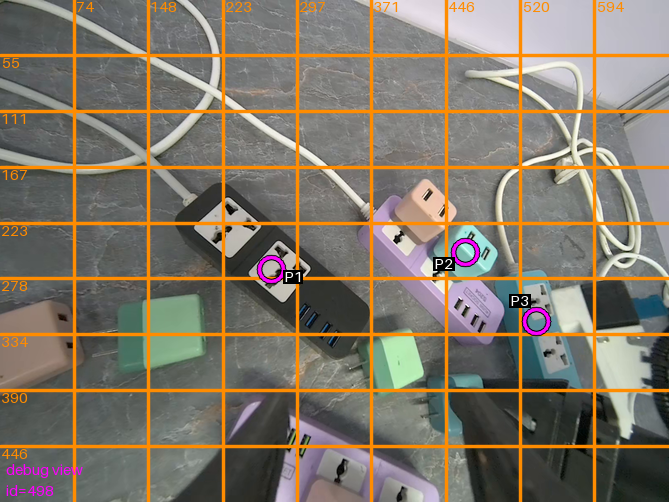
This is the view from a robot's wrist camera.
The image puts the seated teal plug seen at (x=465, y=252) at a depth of 0.232 meters.
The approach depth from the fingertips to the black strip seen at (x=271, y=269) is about 0.126 meters.
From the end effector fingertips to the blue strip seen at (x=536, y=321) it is 0.267 meters.
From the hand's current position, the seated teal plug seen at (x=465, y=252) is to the right.
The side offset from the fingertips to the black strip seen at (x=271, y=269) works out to 0.073 meters to the left.
